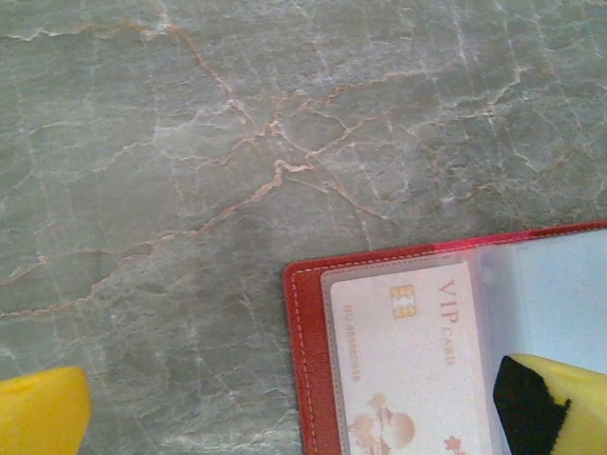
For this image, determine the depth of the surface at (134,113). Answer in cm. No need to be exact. Approx. 14 cm
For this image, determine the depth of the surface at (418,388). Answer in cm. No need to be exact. Approx. 16 cm
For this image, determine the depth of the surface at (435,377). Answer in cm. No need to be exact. Approx. 16 cm
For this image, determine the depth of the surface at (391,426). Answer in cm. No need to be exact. Approx. 16 cm
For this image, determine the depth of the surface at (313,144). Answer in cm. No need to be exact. Approx. 16 cm
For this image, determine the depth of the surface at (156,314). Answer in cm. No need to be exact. Approx. 15 cm
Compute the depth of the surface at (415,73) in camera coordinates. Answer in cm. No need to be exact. Approx. 16 cm
